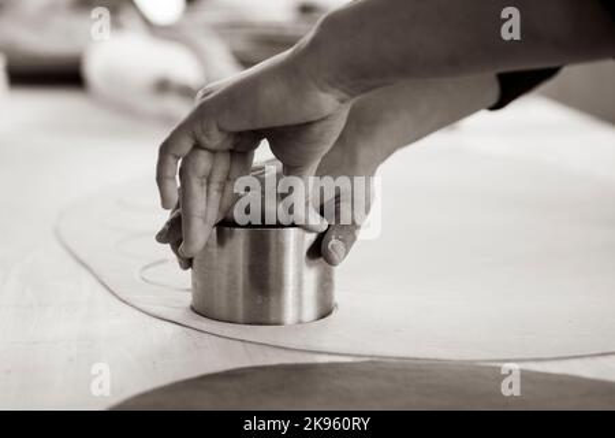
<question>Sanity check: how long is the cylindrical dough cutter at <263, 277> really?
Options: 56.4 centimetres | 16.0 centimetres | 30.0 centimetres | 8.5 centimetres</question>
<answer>8.5 centimetres</answer>
